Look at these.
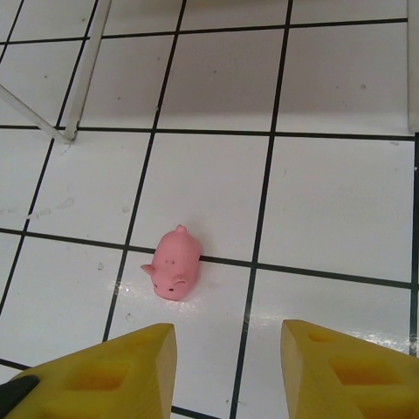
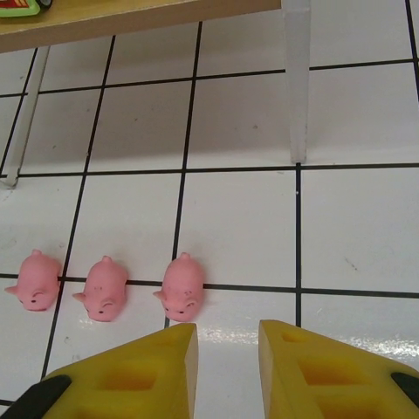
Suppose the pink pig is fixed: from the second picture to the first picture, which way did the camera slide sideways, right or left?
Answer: Left
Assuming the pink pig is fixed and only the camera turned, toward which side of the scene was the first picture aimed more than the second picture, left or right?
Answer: Left
